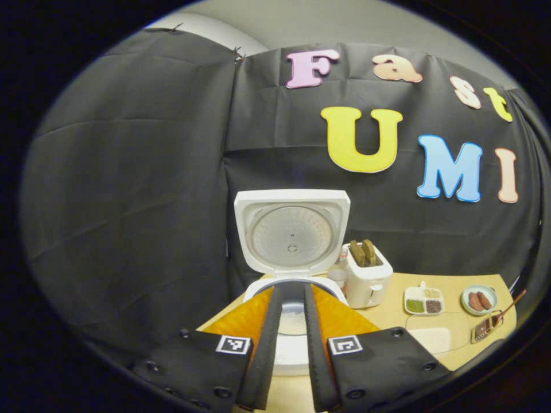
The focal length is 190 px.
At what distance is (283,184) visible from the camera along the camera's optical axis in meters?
0.92

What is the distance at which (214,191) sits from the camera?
946 millimetres

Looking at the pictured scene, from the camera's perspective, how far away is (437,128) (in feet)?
1.60

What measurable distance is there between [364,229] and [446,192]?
455 millimetres

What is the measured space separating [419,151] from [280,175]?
68.5 cm

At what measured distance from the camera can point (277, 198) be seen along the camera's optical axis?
1.306 ft

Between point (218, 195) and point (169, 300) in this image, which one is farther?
point (218, 195)

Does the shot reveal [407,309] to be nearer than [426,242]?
Yes

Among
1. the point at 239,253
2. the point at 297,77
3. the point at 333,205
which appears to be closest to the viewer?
the point at 333,205

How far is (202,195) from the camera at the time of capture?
877 mm

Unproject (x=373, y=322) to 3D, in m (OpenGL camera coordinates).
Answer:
(0.305, -0.425, -0.412)

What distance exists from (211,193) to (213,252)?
36.4 cm

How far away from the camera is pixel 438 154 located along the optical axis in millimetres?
525

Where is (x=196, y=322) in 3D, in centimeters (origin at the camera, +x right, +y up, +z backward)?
(-46.9, -72.8, -76.4)

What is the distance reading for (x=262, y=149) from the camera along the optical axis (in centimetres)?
92.3

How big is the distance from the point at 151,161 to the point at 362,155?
2.960ft

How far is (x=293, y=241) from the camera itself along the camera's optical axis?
0.46 meters

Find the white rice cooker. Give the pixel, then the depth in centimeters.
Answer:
[292, 252], 47.5 centimeters
